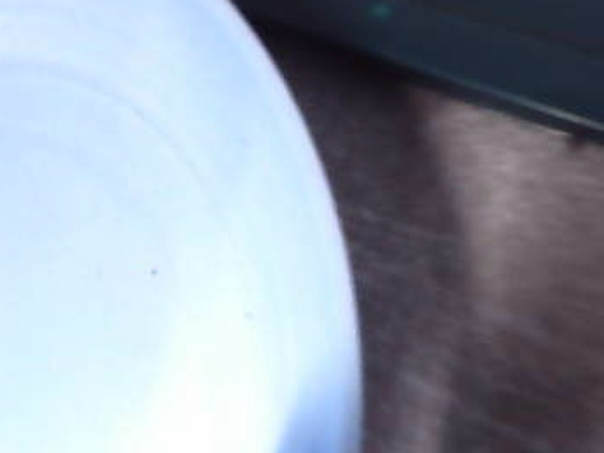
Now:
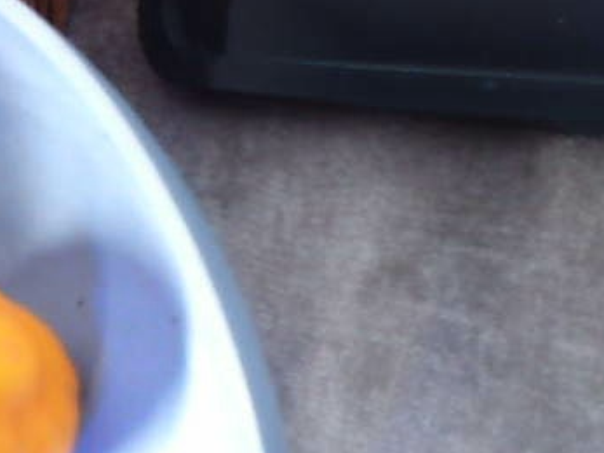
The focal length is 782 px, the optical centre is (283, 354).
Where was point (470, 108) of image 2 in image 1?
[354, 34]
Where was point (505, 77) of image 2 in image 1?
[408, 1]
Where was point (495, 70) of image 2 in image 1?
out of view
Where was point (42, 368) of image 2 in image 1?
out of view
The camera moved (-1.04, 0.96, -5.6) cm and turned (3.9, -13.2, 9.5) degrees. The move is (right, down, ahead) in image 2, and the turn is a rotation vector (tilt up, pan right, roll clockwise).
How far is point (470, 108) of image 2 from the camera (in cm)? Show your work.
In image 1: (354, 34)
Lens distortion: small
Corrected for the turn = (354, 34) rotated by (-3.9, 13.2, -9.5) degrees = (486, 61)
Shift in y = 61 - 108 = -47 px
Pixels from centre = 61 - 354 = -293 px
Depth = (focal length · move down - pixels from centre · move ahead) / shift = (782 · 0.96 - (-293) · (-5.6)) / (-47) = (750.72 - 1640.8) / (-47) = -890.08 / (-47) = 18.9 cm
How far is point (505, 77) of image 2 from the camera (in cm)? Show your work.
In image 1: (408, 1)
Lens distortion: small
Corrected for the turn = (408, 1) rotated by (-3.9, 13.2, -9.5) degrees = (536, 14)
Shift in y = 14 - 77 = -63 px
Pixels from centre = 14 - 354 = -340 px
Depth = (focal length · move down - pixels from centre · move ahead) / shift = (782 · 0.96 - (-340) · (-5.6)) / (-63) = (750.72 - 1904) / (-63) = -1153.28 / (-63) = 18.3 cm
